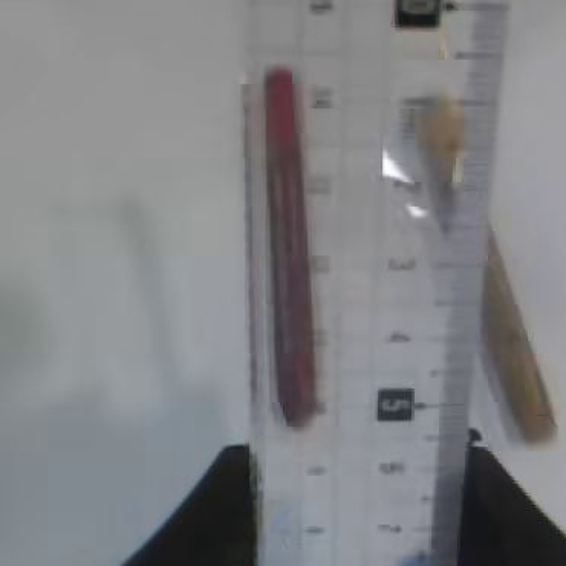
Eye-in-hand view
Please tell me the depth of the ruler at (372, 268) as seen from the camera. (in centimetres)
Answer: Close to 10.2 cm.
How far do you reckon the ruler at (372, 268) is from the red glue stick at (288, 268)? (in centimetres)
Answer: They're about 1.2 cm apart.
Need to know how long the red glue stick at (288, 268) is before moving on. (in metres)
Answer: It's 0.051 m long.
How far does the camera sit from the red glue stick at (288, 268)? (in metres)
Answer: The camera is 0.104 m from the red glue stick at (288, 268).
